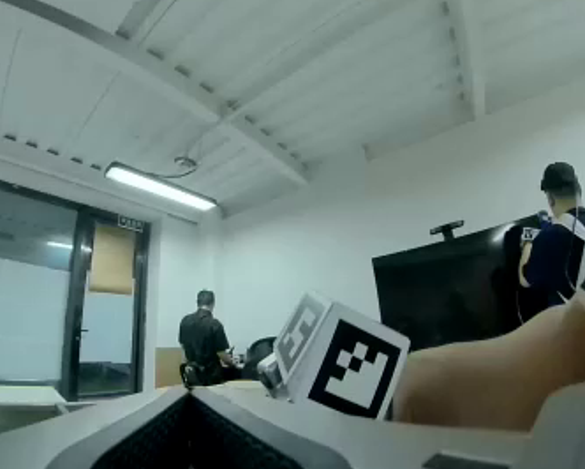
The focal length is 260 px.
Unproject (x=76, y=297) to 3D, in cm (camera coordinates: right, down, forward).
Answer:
(-227.8, 68.4, 217.0)

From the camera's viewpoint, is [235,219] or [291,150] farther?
[235,219]

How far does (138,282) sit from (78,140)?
6.153 feet

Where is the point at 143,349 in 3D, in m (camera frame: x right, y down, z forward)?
(-1.748, 1.451, 2.719)

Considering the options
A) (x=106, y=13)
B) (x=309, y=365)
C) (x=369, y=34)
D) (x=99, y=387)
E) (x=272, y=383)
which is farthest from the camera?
(x=99, y=387)

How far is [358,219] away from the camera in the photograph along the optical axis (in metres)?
2.874

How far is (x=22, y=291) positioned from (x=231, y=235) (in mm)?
2769

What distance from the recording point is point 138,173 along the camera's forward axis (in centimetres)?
188.4

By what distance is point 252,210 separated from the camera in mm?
3623

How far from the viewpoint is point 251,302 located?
328.9 centimetres

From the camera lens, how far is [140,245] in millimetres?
3034

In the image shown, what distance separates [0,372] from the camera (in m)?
1.296

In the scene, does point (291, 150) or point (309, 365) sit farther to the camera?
point (291, 150)

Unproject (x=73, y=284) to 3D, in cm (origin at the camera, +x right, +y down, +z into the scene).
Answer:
(-232.6, 54.4, 217.3)

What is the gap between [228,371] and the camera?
2.456 m

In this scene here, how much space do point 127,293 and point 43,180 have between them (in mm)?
1692

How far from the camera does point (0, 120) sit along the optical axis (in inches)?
52.45

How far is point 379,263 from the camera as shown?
248.4 cm

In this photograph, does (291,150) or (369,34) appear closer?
(369,34)

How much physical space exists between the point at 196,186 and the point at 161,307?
5.343 ft

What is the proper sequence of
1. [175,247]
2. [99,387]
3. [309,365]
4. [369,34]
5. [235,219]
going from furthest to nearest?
[235,219], [175,247], [99,387], [369,34], [309,365]

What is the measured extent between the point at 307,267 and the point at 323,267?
18.6cm

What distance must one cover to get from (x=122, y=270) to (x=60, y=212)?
1046 millimetres
